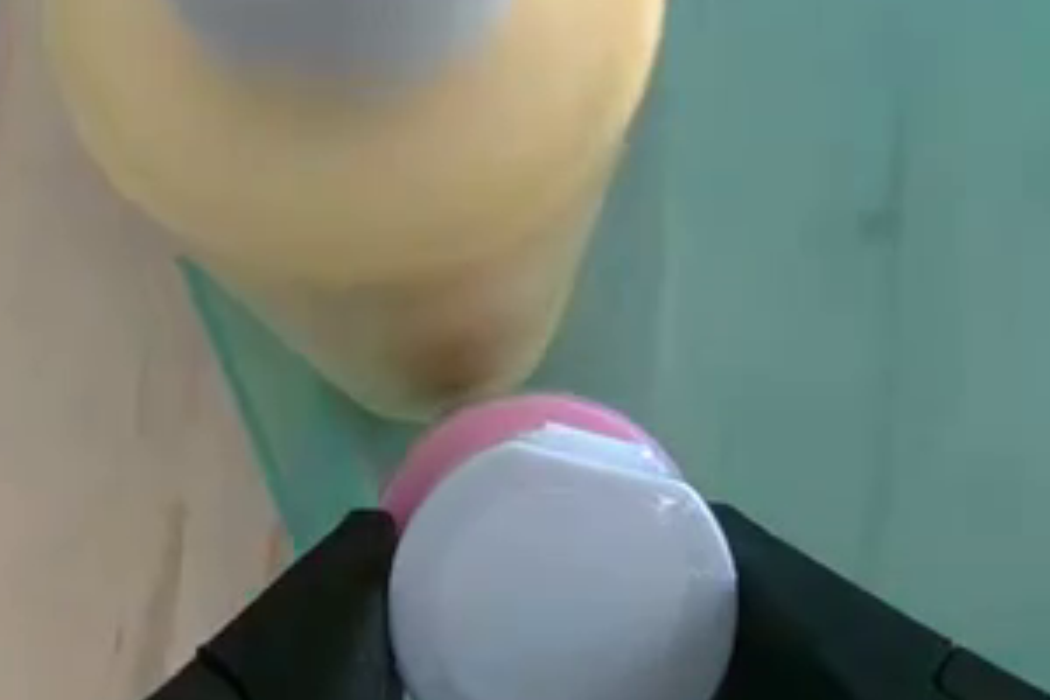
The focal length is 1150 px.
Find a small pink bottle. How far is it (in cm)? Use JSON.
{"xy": [488, 453], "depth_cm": 9.1}
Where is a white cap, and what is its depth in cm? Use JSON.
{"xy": [561, 603], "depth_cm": 8.8}
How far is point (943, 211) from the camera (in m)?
0.221
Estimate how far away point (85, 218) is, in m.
0.227
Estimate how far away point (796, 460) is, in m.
0.216
